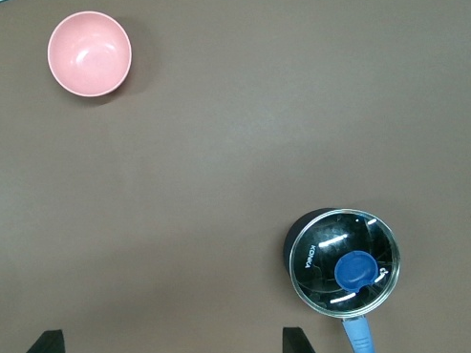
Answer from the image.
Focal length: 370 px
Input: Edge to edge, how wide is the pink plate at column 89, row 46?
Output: 13.5 cm
